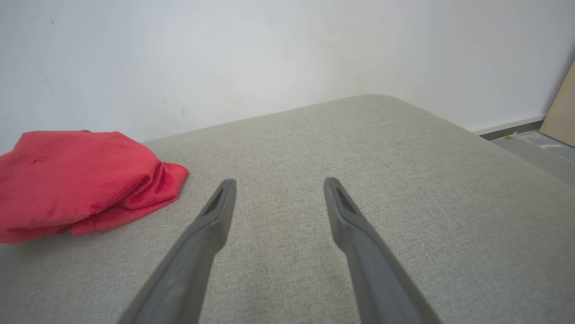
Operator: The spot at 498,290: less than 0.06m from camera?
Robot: no
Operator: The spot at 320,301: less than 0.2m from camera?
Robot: yes
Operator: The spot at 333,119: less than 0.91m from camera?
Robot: yes
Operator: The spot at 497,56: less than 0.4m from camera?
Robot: no
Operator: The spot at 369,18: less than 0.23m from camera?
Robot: no
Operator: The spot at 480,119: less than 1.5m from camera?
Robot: yes
